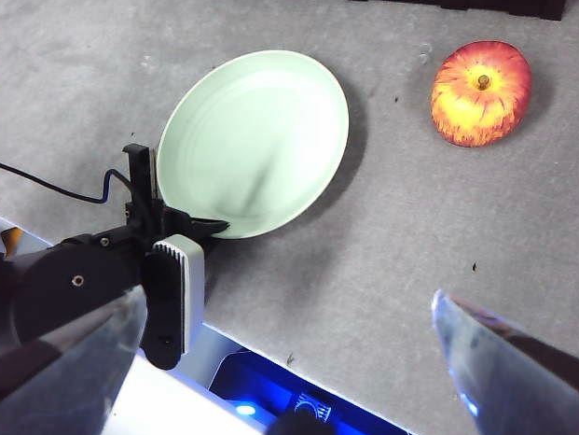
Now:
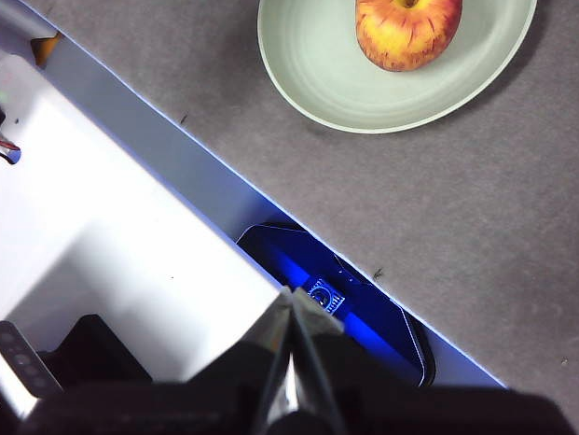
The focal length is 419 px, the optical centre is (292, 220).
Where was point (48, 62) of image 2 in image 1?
[19, 248]
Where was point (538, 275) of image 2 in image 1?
[411, 324]
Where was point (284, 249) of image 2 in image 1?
[262, 372]
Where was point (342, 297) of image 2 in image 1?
[328, 407]
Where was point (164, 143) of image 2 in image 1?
hidden
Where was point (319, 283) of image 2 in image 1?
[301, 398]
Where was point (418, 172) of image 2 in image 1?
[302, 263]
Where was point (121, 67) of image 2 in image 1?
[57, 238]
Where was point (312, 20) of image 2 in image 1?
[201, 168]
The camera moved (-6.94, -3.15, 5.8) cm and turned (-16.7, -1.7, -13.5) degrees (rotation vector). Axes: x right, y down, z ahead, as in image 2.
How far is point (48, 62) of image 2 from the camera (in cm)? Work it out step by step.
Same point in image 1: (19, 248)
Lens distortion: small
Without the rotation = (19, 248) rotated by (16.7, 1.7, 13.5) degrees = (40, 60)
Disparity in x = 40 − 48 = -8 px, too small to triangulate
Depth by eye ≈ 150.6 cm
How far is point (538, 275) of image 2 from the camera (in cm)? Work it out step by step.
Same point in image 1: (411, 324)
Lens distortion: small
Without the rotation = (411, 324) rotated by (16.7, 1.7, 13.5) degrees = (407, 227)
Disparity in x = 407 − 538 = -131 px
Pixels from centre = 407 − 292 = 115 px
Depth = (focal length × move right − pixels from centre × move ahead) / disparity = (419 × (-6.94) − 115 × 5.8) / (-131) = (-2907.86 − 667) / (-131) = -3574.86 / (-131) = 27.3 cm
